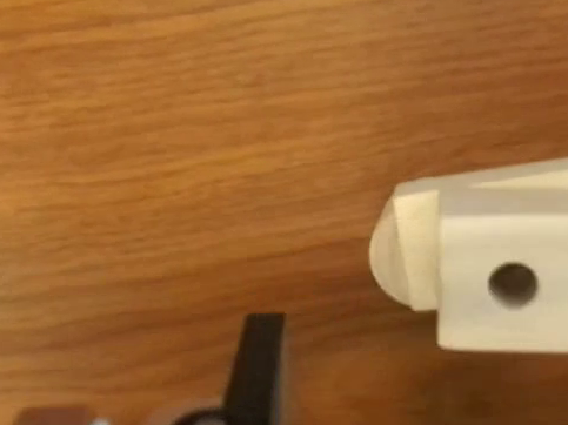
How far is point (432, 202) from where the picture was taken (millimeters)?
195 millimeters or so.
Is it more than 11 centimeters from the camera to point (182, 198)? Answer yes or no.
Yes
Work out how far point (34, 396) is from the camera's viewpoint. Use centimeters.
It's roughly 28.2 centimeters from the lens.
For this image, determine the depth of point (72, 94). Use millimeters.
Looks like 256 millimeters.
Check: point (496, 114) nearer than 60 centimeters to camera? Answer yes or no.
Yes
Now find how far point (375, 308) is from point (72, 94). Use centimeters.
About 10.7 centimeters apart.
